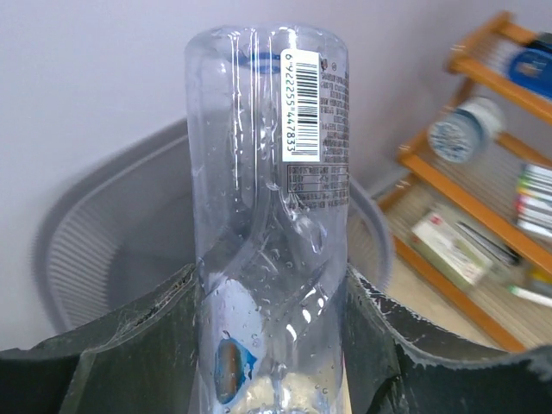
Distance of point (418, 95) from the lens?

approximately 55.2 centimetres

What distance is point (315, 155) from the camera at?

approximately 11.1 centimetres

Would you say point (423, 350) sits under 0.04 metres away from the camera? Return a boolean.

false

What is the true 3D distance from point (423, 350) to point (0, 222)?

approximately 33.7 centimetres

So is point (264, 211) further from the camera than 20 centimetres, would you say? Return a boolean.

false

